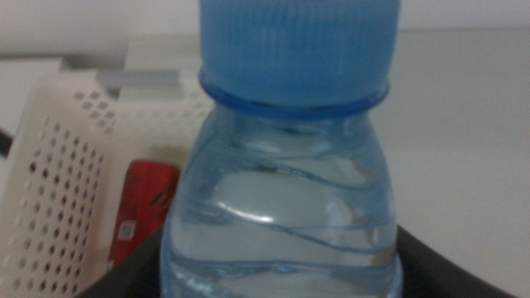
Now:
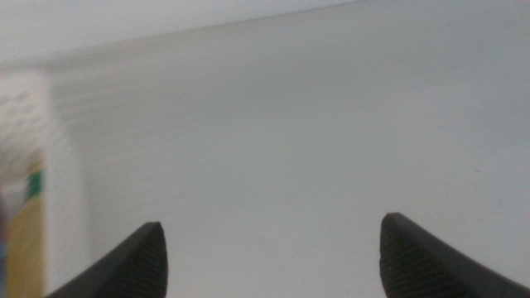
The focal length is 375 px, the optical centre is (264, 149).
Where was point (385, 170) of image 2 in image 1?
out of view
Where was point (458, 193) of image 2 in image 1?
out of view
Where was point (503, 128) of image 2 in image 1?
out of view
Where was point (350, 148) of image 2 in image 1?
out of view
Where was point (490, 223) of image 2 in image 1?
out of view
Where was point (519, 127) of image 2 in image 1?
out of view
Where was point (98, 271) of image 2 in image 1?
on the gripper
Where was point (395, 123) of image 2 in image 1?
out of view
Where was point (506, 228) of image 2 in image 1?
out of view
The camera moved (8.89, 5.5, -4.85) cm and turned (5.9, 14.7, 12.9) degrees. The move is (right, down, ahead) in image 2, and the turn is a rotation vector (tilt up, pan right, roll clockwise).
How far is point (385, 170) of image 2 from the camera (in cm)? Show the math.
In image 1: out of view, so can't triangulate
Depth ≈ 49.4 cm
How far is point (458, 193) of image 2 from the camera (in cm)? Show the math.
In image 1: out of view, so can't triangulate
Depth ≈ 47.8 cm
